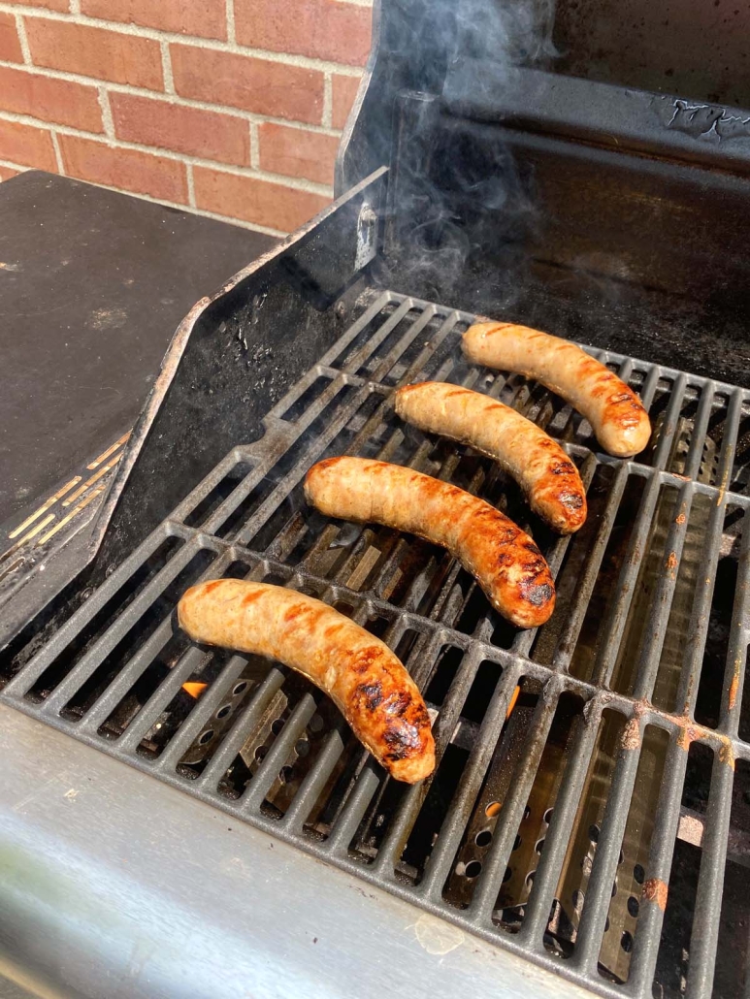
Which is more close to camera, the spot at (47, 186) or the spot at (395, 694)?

spot at (395, 694)

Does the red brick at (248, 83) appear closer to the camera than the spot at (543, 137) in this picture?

no

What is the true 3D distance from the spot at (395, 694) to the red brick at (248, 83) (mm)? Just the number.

794

